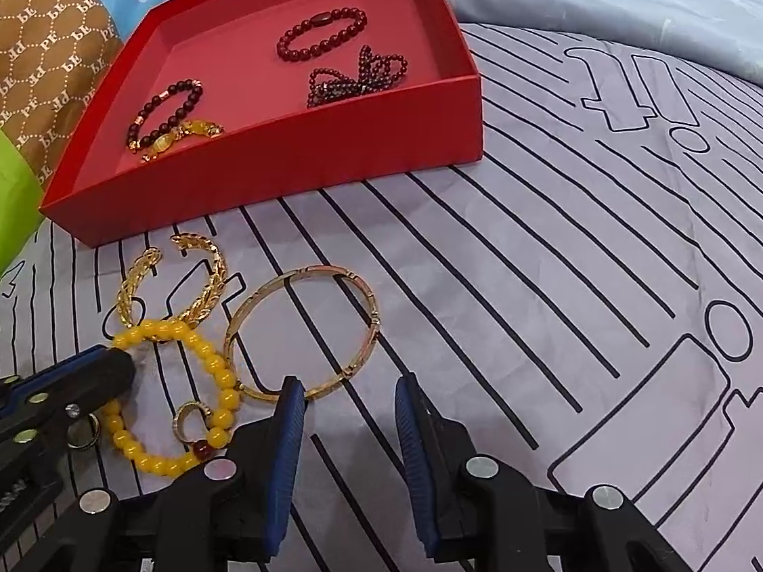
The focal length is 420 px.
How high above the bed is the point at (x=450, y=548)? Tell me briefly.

Measured up from the bed, the point at (x=450, y=548) is at 5.1 centimeters.

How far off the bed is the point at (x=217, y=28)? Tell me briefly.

The point at (x=217, y=28) is 3.0 centimeters above the bed.

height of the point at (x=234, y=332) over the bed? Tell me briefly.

The point at (x=234, y=332) is 0.0 centimeters above the bed.

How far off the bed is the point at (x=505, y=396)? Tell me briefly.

The point at (x=505, y=396) is 0.0 centimeters above the bed.

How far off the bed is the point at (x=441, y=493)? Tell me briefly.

Measured up from the bed, the point at (x=441, y=493) is at 4.8 centimeters.

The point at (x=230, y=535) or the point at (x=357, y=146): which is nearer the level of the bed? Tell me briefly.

Of the point at (x=230, y=535) and the point at (x=357, y=146), the point at (x=357, y=146) is lower.

